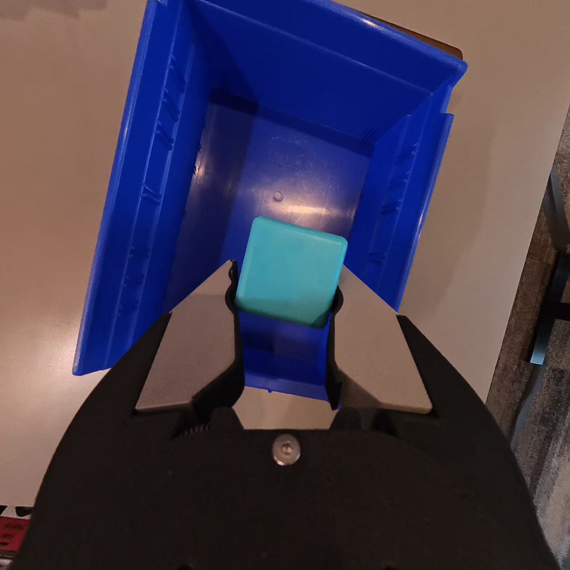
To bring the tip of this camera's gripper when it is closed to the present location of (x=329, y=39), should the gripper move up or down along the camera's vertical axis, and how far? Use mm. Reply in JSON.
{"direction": "up", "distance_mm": 164}

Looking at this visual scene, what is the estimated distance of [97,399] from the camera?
0.205ft

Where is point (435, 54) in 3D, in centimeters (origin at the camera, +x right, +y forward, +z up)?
(10.5, 16.7, 16.0)

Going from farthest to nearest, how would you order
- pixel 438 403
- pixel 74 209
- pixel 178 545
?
pixel 74 209 > pixel 438 403 > pixel 178 545

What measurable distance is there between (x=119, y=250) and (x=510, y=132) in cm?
43.4

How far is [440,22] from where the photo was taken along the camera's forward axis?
0.866 ft

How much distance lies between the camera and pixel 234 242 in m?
0.26

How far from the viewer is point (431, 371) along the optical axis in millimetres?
71

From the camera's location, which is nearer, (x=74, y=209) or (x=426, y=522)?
(x=426, y=522)

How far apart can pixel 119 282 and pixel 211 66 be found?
0.688ft

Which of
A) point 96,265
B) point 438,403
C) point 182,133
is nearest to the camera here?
point 438,403

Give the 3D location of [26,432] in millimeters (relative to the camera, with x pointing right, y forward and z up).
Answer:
(-278, 257, -158)

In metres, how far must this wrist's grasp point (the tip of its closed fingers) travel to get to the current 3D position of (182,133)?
0.16

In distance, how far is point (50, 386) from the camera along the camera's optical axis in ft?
0.84

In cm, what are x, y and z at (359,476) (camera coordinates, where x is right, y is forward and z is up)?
(1.4, 4.6, -3.7)

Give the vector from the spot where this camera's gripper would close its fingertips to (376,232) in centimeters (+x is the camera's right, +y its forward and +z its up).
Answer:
(8.7, 7.3, 3.5)

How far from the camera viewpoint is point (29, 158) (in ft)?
0.76

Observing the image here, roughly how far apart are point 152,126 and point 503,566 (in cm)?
24.2

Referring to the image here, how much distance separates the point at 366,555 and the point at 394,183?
24.0cm

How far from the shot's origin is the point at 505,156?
0.947ft

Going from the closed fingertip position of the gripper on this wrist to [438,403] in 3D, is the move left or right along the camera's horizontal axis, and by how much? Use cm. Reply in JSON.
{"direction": "right", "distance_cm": 4.0}

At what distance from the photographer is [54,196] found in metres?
0.24

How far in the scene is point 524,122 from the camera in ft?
0.94

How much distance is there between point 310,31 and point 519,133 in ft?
0.95

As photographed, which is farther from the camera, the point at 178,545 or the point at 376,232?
the point at 376,232

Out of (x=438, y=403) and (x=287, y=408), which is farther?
(x=287, y=408)

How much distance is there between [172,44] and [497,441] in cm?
26.5
